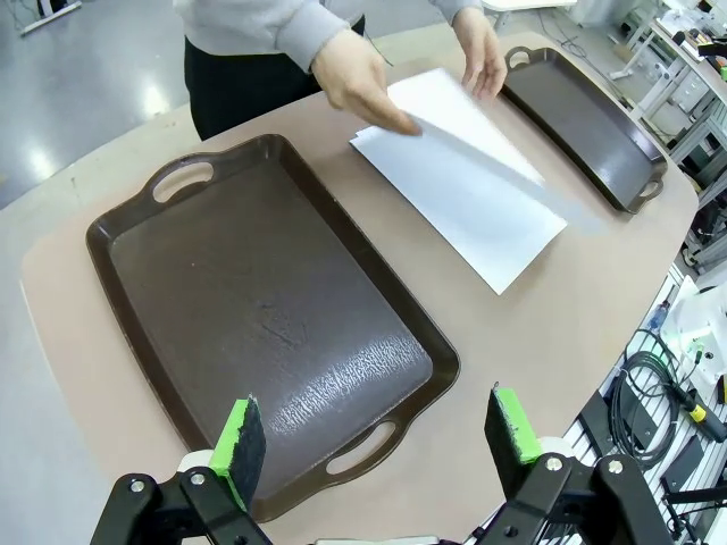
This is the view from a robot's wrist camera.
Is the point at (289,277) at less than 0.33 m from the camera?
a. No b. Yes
a
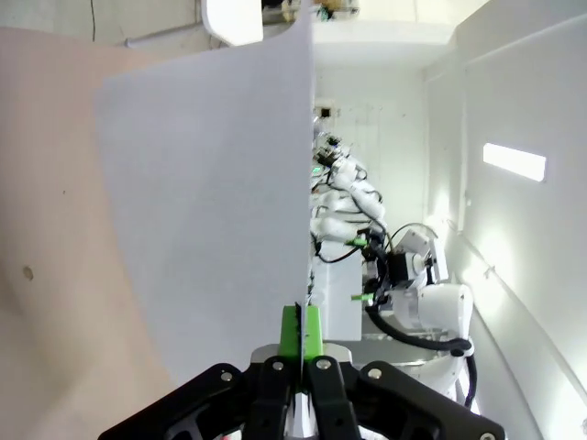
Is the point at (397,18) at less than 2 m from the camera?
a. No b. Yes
a
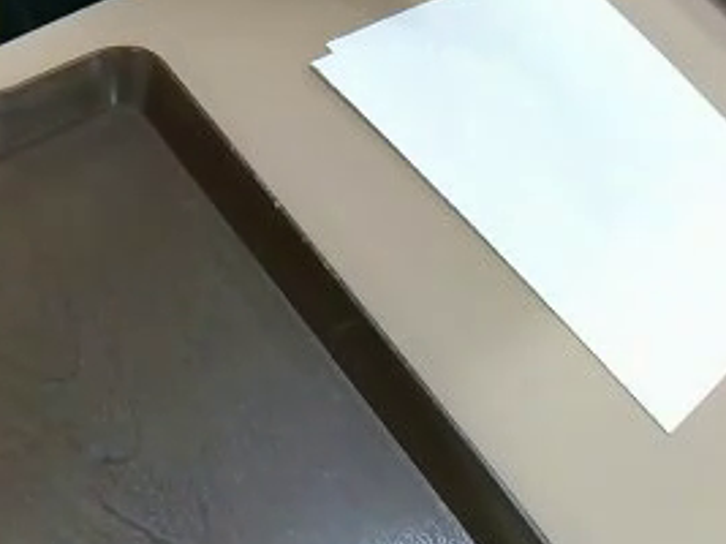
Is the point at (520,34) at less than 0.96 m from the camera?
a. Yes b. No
a
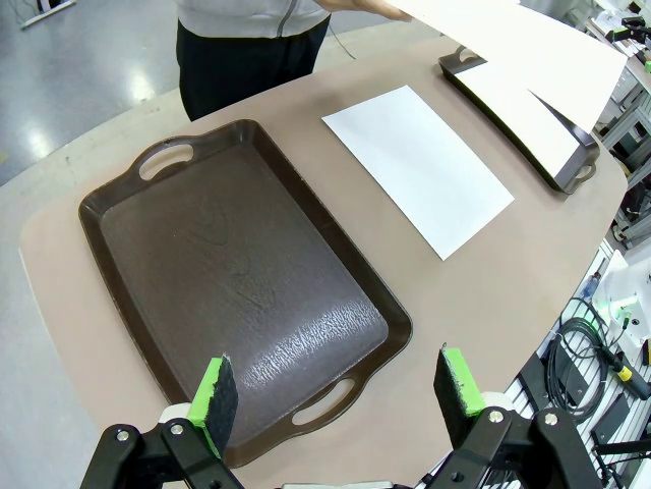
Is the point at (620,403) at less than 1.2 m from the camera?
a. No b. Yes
b
